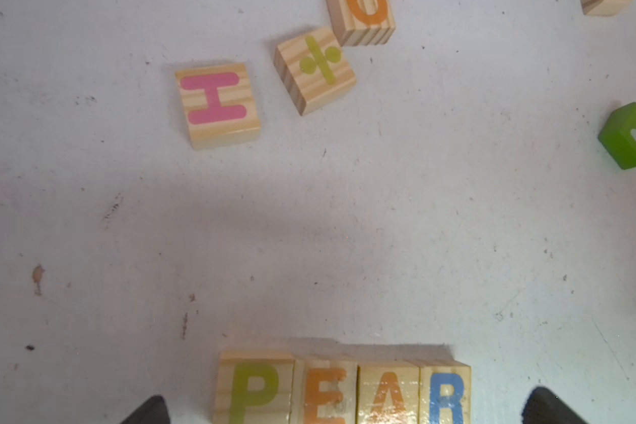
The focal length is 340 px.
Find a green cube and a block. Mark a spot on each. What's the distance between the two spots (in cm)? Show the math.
Green cube: pixel (627, 136), depth: about 22.2 cm
Block: pixel (313, 67), depth: about 16.0 cm
Offset in the image plane: about 20.2 cm
Depth offset = 22.2 - 16.0 = 6.2 cm
Straight-line distance = sqrt(offset in the image plane^2 + depth offset^2) = sqrt(20.2^2 + 6.2^2) = 21.1 cm
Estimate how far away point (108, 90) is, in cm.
14.5
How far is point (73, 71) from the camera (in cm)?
14.2
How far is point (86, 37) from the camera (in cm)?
14.5
